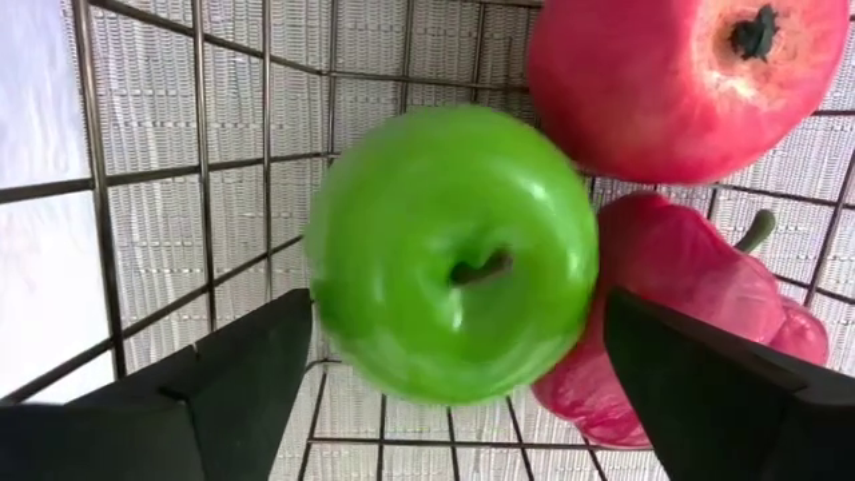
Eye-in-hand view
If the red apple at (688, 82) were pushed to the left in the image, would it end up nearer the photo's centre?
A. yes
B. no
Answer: A
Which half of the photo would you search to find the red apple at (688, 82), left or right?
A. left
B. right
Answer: B
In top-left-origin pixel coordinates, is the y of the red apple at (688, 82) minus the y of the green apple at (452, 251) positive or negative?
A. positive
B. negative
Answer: B
